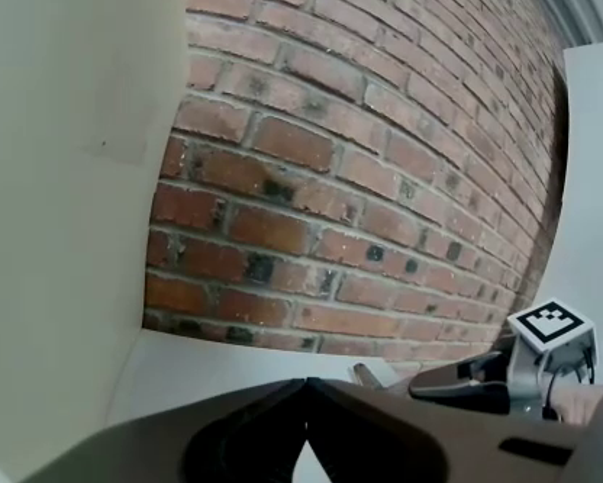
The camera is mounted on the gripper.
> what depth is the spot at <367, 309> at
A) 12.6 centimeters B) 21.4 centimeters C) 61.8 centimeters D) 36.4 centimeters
D
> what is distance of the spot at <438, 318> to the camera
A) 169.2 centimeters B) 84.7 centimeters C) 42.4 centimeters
C
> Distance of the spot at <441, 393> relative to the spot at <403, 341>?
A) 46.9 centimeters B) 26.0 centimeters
B
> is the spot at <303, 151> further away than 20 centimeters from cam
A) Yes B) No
A
